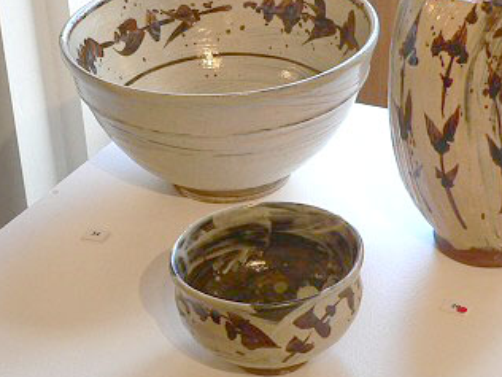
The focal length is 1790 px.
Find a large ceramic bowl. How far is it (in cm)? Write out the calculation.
Pixel: (223, 72)
Opposite edges: (77, 85), (369, 62)
Apparent span = √((369 - 77)² + (85 - 62)²) = 293 px
Real span ≈ 32.5 cm
Distance = focal length × real span / apparent span = 1790 × 32.5 / 293 = 198.5 cm
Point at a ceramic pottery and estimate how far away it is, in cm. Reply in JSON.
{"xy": [494, 93], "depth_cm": 170.6}
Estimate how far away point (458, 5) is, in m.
1.710
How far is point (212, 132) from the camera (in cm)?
179.8
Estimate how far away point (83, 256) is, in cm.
187.7
